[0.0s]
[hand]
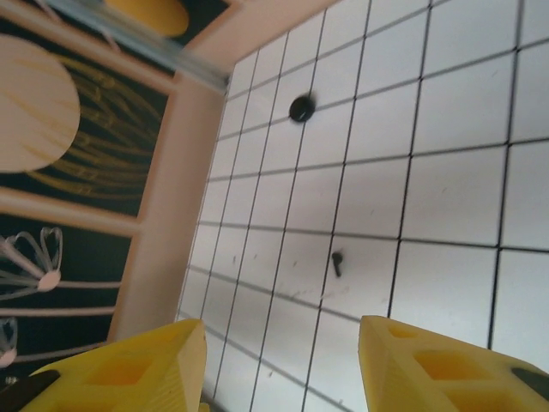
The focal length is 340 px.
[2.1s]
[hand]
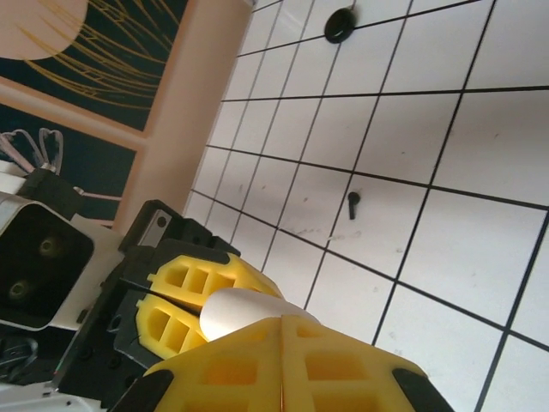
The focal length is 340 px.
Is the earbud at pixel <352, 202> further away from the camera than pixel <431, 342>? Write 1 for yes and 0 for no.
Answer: 1
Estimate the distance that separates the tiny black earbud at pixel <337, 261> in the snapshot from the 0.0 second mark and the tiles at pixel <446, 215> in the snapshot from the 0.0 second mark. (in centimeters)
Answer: 14.3 cm
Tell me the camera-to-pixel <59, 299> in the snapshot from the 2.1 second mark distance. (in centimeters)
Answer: 14.0 cm
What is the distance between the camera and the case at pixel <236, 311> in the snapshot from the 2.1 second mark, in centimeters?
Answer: 11.0 cm
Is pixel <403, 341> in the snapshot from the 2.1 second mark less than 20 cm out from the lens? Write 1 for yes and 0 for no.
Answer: 0
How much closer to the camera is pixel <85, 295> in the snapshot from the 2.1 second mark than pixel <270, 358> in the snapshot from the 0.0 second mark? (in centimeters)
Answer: 33.2 cm
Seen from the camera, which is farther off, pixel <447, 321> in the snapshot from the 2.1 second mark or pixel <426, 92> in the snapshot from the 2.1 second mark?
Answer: pixel <426, 92> in the snapshot from the 2.1 second mark
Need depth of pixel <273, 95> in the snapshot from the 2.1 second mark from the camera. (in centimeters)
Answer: 58.1 cm
